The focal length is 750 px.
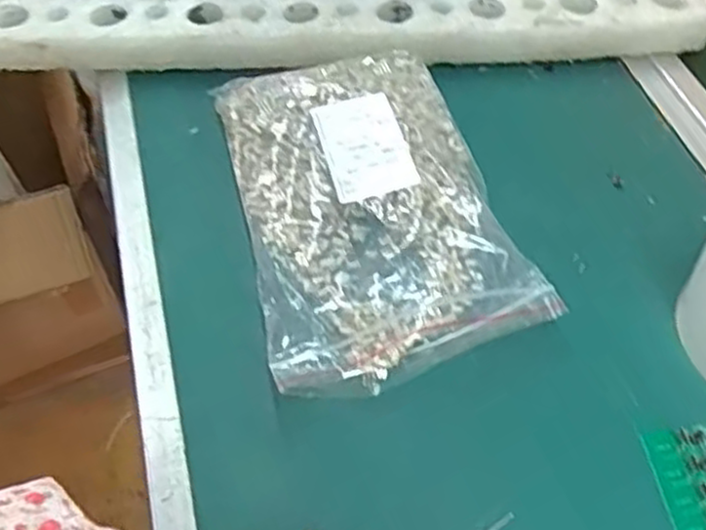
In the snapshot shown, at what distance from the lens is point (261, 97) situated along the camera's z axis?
0.50m

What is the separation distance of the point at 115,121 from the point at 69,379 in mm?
853

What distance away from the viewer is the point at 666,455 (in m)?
0.39

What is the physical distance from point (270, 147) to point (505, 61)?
0.20 meters

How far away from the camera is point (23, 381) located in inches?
48.57

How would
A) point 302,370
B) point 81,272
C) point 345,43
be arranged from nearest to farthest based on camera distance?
point 302,370, point 345,43, point 81,272

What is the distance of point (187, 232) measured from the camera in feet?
1.59

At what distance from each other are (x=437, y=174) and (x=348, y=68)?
108 mm

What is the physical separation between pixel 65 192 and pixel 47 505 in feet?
2.17

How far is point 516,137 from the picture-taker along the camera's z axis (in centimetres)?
56.8

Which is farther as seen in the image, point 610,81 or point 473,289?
point 610,81

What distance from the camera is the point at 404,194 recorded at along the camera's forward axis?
17.55 inches

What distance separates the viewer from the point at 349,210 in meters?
0.45

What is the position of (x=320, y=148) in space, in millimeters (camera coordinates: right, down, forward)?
(-20, -74, 467)

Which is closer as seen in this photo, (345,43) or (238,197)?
(238,197)

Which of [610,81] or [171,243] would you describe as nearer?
[171,243]

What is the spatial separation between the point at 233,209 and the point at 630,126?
0.30 meters

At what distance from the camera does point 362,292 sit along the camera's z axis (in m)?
0.44

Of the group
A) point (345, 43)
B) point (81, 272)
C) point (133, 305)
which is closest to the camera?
point (133, 305)

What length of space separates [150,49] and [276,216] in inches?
6.94

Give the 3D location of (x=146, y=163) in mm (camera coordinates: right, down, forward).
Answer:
(-142, -71, 516)

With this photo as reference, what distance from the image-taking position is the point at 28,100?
3.209 ft

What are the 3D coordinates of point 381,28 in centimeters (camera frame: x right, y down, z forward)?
(2.2, -17.8, 55.3)
